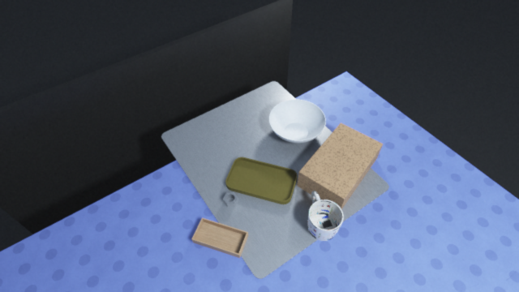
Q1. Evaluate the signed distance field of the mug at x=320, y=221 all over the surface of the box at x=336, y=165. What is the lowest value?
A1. around 10 millimeters

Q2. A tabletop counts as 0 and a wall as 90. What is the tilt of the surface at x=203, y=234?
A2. around 1°

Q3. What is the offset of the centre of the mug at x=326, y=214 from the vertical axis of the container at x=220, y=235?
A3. around 239 millimeters

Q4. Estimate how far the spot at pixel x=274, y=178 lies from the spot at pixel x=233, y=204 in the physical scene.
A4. around 130 millimeters

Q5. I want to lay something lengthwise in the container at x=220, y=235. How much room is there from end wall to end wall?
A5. around 110 millimeters

